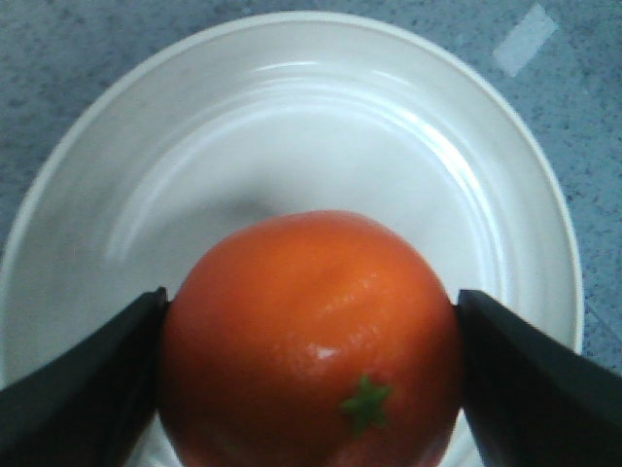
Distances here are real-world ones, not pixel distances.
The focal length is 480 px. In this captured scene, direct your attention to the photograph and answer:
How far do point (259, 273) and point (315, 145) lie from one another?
3.98 inches

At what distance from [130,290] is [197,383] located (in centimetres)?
8.4

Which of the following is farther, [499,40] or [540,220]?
[499,40]

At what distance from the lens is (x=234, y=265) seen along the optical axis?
0.318 feet

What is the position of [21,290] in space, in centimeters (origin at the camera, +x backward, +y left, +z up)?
(-15.2, 9.2, -2.5)

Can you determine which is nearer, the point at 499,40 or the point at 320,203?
the point at 320,203

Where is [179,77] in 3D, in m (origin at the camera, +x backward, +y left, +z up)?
(-0.170, 0.047, 0.048)

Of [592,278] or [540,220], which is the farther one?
[592,278]

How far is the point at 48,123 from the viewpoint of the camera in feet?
0.53

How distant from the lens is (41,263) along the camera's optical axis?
155mm

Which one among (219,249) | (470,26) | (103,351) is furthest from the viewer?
(470,26)

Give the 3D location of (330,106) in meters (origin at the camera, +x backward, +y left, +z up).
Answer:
(-0.183, -0.007, 0.040)

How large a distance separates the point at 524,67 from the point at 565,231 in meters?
0.08

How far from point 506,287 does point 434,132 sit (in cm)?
7.1

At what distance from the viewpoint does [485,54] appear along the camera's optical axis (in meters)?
0.22

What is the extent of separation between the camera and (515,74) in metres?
0.22

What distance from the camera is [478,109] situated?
0.18 metres

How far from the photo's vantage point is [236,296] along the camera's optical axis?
0.09 metres

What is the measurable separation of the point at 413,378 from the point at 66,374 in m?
0.06

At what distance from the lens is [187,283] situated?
10.4 cm

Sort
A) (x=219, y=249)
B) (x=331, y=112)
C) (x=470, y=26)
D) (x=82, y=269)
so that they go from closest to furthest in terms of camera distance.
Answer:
(x=219, y=249)
(x=82, y=269)
(x=331, y=112)
(x=470, y=26)

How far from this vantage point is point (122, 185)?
0.17 metres

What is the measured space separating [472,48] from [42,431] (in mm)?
212
